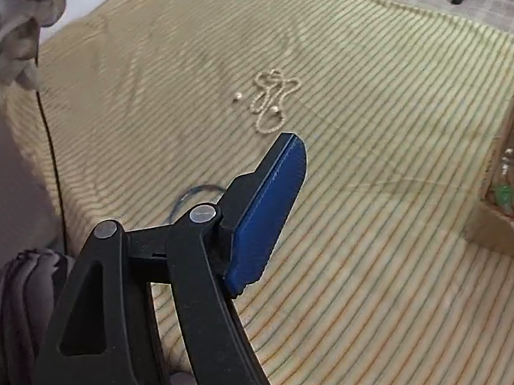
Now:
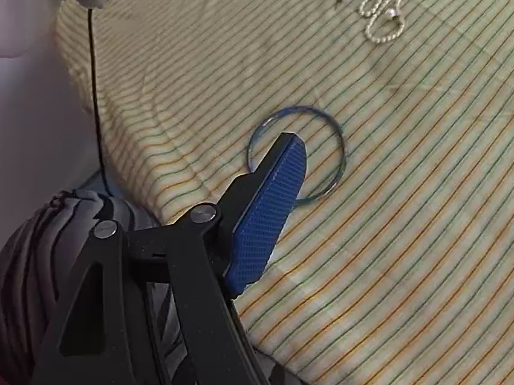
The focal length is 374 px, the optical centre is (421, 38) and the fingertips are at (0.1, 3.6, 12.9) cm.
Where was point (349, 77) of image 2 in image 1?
[244, 161]
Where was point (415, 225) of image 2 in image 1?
[297, 271]
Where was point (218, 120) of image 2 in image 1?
[147, 196]
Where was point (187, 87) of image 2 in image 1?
[122, 170]
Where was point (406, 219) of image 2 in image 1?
[289, 267]
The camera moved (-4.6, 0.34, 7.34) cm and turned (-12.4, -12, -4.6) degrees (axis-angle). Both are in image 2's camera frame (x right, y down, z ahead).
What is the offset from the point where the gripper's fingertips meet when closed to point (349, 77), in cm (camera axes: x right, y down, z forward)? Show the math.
Same point in image 1: (244, 161)
Lens distortion: too large to triangulate
Estimated depth ≈ 26.3 cm
Right of the camera = (x - centre x) · depth / focal length = (349 - 421) · 26.3 / 374 = -5.1 cm
Down from the camera = (y - centre y) · depth / focal length = (77 - 38) · 26.3 / 374 = 2.7 cm
Offset = (right, down, depth) - fingertips = (-5.1, 2.7, 26.3) - (0.1, 3.6, 12.9) = (-5.2, -0.9, 13.4) cm
Between the fingers? no
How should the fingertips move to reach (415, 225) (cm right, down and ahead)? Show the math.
Same point in image 1: (297, 271)
Lens distortion: too large to triangulate
Estimated depth ≈ 19.7 cm
Right of the camera ≈ -0.4 cm
Down from the camera ≈ 10.8 cm
Offset = (right, down, depth) - fingertips = (-0.4, 10.8, 19.7) - (0.1, 3.6, 12.9) = (-0.5, 7.2, 6.8) cm
Between the fingers? no
